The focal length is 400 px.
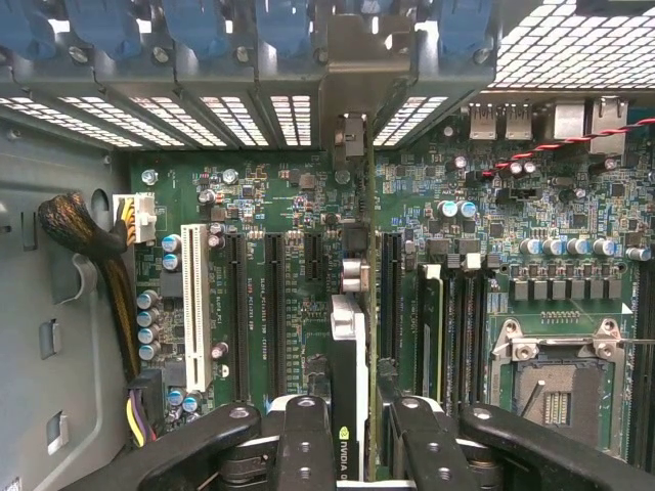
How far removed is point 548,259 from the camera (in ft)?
0.713

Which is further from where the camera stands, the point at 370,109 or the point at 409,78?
the point at 370,109

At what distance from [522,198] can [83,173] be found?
21.6cm

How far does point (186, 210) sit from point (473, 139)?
14.9cm

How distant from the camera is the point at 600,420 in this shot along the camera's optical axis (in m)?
0.225

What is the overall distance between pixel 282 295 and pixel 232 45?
138mm

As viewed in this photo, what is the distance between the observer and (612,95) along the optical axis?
180 millimetres

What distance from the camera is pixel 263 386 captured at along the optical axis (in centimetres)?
21.8

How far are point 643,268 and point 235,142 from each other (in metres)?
0.227

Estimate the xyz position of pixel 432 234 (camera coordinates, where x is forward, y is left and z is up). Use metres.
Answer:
(0.214, -0.056, 0.008)

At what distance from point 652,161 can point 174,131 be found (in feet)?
0.797

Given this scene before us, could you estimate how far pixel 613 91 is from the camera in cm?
17.7

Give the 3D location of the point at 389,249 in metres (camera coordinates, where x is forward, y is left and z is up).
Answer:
(0.211, -0.033, 0.001)

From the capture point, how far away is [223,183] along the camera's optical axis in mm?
209

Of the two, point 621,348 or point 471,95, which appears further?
point 621,348

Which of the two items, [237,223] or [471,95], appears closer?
[471,95]

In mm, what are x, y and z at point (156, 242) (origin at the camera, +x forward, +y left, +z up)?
(210, 89, 4)

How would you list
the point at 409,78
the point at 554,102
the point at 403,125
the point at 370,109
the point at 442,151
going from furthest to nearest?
the point at 442,151 > the point at 554,102 > the point at 403,125 > the point at 370,109 > the point at 409,78

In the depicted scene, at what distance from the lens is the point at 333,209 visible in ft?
0.696

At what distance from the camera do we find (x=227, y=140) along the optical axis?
18.1 cm

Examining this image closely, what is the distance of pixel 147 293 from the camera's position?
0.686ft

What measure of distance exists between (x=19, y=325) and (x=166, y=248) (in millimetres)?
75

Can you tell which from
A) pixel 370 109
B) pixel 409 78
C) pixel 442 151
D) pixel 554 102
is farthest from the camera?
pixel 442 151
